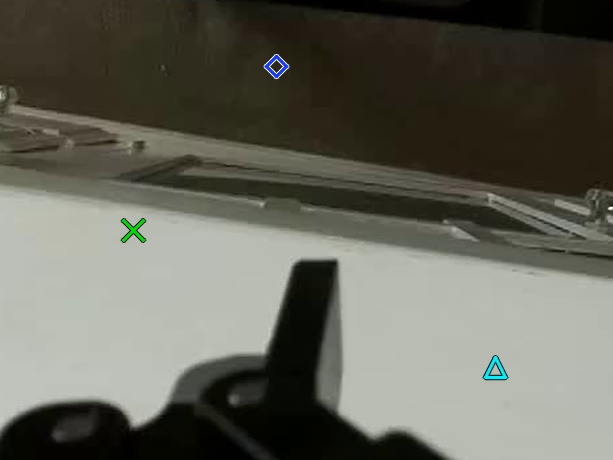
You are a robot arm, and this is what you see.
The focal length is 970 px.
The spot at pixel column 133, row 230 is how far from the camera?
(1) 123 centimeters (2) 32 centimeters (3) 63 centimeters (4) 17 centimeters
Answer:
2
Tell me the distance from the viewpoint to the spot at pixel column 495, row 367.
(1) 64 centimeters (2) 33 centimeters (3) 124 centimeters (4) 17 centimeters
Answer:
2
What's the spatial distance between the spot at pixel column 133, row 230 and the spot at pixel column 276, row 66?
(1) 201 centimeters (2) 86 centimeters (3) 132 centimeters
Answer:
2
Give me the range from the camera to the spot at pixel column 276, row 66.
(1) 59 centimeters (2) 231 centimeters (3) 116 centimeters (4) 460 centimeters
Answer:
3
